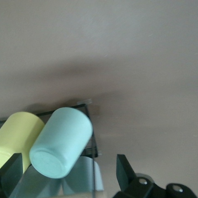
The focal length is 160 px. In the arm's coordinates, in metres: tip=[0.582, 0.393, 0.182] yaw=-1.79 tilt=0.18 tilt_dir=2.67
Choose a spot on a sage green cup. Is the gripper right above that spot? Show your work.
Sage green cup: at (62, 142)
Spot straight below the gripper: (75, 129)
Offset right in the picture ≈ -0.016 m
Offset up in the picture ≈ -0.007 m
Picture right, in the arm's axes = (cos(yaw), sin(yaw)) = (cos(-1.79), sin(-1.79)) = (-0.217, -0.976)
Picture up, in the arm's axes = (-sin(yaw), cos(yaw)) = (0.976, -0.217)
Move = offset right × picture right + offset up × picture up = -0.016 × (-0.217, -0.976) + (-0.007) × (0.976, -0.217) = (-0.003, 0.017) m
Target = tip + move = (0.582, 0.393) + (-0.003, 0.017) = (0.579, 0.410) m
Distance to move = √((-0.003)² + 0.017²) = 0.017 m
Lined up (within 0.02 m)? 0.017 < 0.02, so yes
